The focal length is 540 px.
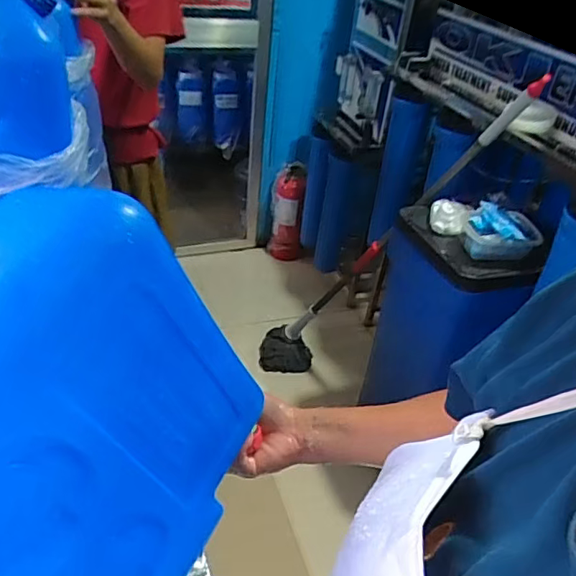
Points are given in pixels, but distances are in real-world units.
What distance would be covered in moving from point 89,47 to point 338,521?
1260 mm

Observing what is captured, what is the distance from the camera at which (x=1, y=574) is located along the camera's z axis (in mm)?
329

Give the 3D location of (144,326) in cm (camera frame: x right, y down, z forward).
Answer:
(-10.8, 2.9, 40.9)

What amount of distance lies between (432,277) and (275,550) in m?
0.806

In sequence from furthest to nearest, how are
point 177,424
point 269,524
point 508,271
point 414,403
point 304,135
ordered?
point 304,135, point 269,524, point 508,271, point 414,403, point 177,424

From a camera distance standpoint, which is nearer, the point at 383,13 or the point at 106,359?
the point at 106,359

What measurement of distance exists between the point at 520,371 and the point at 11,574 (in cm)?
32.6

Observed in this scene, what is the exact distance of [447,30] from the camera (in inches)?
62.78

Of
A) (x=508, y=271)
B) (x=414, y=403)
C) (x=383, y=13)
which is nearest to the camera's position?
(x=414, y=403)

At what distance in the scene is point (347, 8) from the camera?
2055mm

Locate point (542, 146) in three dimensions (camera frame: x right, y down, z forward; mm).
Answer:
(608, -339, 1296)

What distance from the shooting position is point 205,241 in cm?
257.9

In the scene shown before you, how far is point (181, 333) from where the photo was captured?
0.446 meters

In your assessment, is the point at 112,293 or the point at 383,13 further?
the point at 383,13

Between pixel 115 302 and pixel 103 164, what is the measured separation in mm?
747

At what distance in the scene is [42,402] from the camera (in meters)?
0.345

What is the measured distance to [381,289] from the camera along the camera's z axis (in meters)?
2.263

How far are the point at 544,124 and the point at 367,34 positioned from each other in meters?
1.002

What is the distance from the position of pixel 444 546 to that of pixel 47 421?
24.9cm

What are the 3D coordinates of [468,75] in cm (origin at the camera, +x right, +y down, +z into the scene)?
(51.3, -60.5, 154.1)

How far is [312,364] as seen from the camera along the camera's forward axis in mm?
2021

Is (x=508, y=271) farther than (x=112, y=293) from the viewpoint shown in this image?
Yes

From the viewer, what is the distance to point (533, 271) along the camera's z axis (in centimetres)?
123.1
